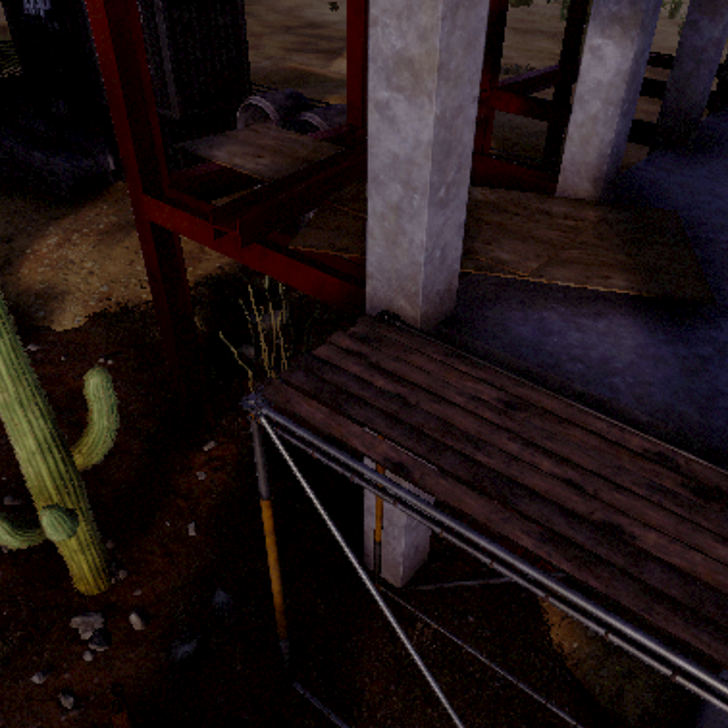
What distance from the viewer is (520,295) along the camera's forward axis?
610cm

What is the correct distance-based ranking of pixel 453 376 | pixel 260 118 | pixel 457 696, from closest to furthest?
1. pixel 453 376
2. pixel 457 696
3. pixel 260 118

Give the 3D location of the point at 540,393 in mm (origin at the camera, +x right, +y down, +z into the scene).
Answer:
(1315, 223, 4439)

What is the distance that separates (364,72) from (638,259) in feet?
18.7

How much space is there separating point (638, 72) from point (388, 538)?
637 cm

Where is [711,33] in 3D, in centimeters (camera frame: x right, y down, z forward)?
(561, -530, 940)

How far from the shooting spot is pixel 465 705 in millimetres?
6516

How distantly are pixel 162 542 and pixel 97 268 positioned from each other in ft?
24.9

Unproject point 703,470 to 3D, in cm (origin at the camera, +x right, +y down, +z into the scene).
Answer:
(221, 69, 379)

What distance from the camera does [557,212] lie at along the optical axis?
24.1 ft

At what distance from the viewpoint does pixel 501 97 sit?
12371 millimetres

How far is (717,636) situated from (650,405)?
84.0 inches

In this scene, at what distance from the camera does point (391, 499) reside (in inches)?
152

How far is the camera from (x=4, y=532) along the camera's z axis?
20.8 ft

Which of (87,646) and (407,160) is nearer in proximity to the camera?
(407,160)

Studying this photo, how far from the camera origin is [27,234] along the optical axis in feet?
48.4

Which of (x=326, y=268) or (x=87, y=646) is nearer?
(x=326, y=268)

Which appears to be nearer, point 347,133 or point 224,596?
point 224,596

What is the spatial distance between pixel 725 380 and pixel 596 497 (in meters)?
2.26

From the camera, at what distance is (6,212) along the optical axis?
52.1 ft

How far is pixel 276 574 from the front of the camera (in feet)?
18.4

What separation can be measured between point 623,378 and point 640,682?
3440mm

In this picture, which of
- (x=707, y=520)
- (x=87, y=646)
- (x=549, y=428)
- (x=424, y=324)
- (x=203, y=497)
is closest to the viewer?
(x=707, y=520)
